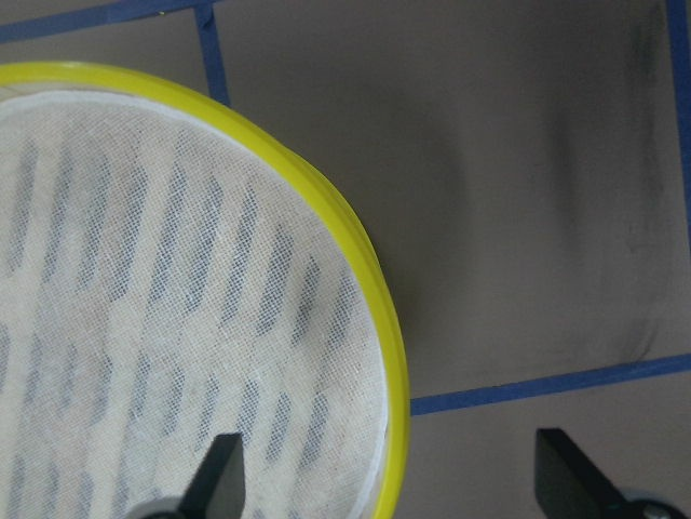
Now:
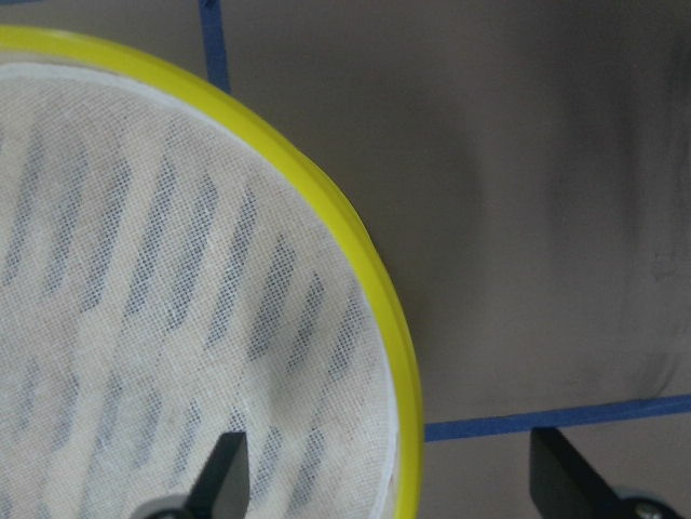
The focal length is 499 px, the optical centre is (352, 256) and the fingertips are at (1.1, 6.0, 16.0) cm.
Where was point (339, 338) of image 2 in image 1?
[335, 312]
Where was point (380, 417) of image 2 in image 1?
[375, 379]
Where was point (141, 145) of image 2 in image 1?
[155, 154]
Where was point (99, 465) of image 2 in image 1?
[133, 434]
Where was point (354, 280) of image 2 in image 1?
[345, 261]
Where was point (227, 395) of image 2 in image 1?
[241, 366]
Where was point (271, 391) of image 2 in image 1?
[279, 362]
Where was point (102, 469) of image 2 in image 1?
[135, 438]
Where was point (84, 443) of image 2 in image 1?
[119, 416]
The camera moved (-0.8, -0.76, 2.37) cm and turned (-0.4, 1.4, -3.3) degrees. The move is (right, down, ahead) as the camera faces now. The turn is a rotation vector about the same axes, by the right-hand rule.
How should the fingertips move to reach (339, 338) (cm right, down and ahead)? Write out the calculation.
In image 1: (335, 312)
Lens distortion: small
Without the rotation = (335, 312) rotated by (0.4, -1.4, 3.3) degrees = (320, 307)
Shift in y = 307 − 338 = -31 px
Pixels from centre = 307 − 256 = 51 px
Depth = (focal length × move down − pixels from centre × move ahead) ÷ shift = (499 × (-0.76) − 51 × 2.37) ÷ (-31) = (-379.24 − 120.87) ÷ (-31) = -500.11 ÷ (-31) = 16.1 cm
Right of the camera = (x − centre x) × depth ÷ focal length = (339 − 352) × 16.1 ÷ 499 = -0.4 cm
Down from the camera = (y − centre y) × depth ÷ focal length = (338 − 256) × 16.1 ÷ 499 = 2.6 cm
Offset = (right, down, depth) − fingertips = (-0.4, 2.6, 16.1) − (1.1, 6.0, 16.0) = (-1.5, -3.4, 0.1) cm
Between the fingers? no
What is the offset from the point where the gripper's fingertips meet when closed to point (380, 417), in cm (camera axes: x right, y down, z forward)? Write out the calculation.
In image 1: (375, 379)
Lens distortion: small
Without the rotation = (375, 379) rotated by (0.4, -1.4, 3.3) degrees = (356, 376)
Shift in y = 376 − 417 = -41 px
Pixels from centre = 376 − 256 = 120 px
Depth = (focal length × move down − pixels from centre × move ahead) ÷ shift = (499 × (-0.76) − 120 × 2.37) ÷ (-41) = (-379.24 − 284.4) ÷ (-41) = -663.64 ÷ (-41) = 16.2 cm
Right of the camera = (x − centre x) × depth ÷ focal length = (380 − 352) × 16.2 ÷ 499 = 0.9 cm
Down from the camera = (y − centre y) × depth ÷ focal length = (417 − 256) × 16.2 ÷ 499 = 5.2 cm
Offset = (right, down, depth) − fingertips = (0.9, 5.2, 16.2) − (1.1, 6.0, 16.0) = (-0.2, -0.8, 0.2) cm
Between the fingers? yes
